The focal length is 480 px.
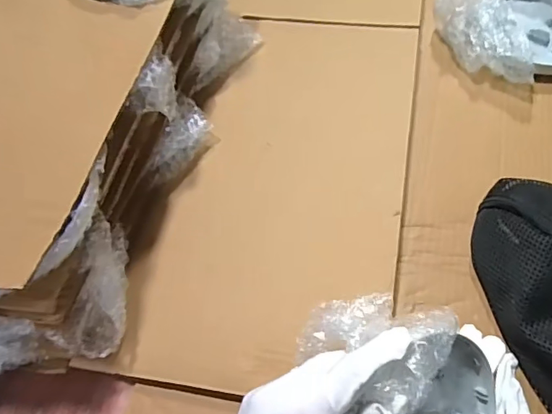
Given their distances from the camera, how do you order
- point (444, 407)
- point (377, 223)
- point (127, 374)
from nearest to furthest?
point (444, 407) < point (127, 374) < point (377, 223)

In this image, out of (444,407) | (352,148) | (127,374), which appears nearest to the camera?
(444,407)

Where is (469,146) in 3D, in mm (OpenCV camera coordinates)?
(207, -65, 492)

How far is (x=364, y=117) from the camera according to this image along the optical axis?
0.500 meters

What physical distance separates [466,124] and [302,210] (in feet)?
0.675

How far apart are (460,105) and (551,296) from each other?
0.242 meters

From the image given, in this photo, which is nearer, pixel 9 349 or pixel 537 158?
pixel 9 349

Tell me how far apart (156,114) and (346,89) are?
0.689ft

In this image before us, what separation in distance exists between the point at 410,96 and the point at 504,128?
111 mm

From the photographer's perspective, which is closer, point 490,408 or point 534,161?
point 490,408

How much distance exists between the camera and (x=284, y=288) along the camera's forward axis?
0.455m

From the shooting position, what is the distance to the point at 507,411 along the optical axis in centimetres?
35.7

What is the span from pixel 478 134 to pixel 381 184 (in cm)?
13.6

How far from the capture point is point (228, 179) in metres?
0.488

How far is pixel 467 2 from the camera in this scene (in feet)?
1.684

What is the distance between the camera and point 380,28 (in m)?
0.554

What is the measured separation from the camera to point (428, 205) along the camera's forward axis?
46.1 cm

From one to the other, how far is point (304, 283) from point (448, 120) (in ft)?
0.777

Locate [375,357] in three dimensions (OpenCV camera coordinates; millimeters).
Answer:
(59, 88, 278)

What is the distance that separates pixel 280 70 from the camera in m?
0.544

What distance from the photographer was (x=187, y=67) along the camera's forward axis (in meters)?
0.483

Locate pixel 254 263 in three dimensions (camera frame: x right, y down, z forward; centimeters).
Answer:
(-1.8, 5.3, 46.2)

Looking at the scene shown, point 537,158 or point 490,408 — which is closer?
point 490,408
